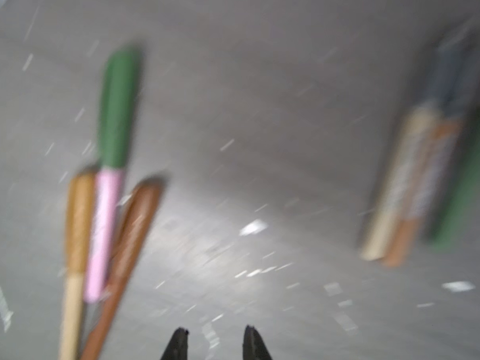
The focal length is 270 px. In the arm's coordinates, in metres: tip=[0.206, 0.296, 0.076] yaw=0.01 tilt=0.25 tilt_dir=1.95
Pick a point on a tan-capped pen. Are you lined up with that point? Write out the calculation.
Tan-capped pen: pixel (80, 212)
Where the gripper would land: (226, 246)
Offset right in the image ≈ -0.082 m
Offset up in the image ≈ 0.025 m
Image right, in the arm's axes = (cos(yaw), sin(yaw)) = (cos(0.01), sin(0.01)) = (1.000, 0.010)
Image up, in the arm's axes = (-sin(yaw), cos(yaw)) = (-0.010, 1.000)
Move = offset right × image right + offset up × image up = -0.082 × (1.000, 0.010) + 0.025 × (-0.010, 1.000) = (-0.082, 0.024) m
Goal = tip + move = (0.206, 0.296) + (-0.082, 0.024) = (0.124, 0.320) m
Length of the move = √((-0.082)² + 0.024²) = 0.085 m
Lined up (within 0.02 m)? 0.085 ≥ 0.02, so no
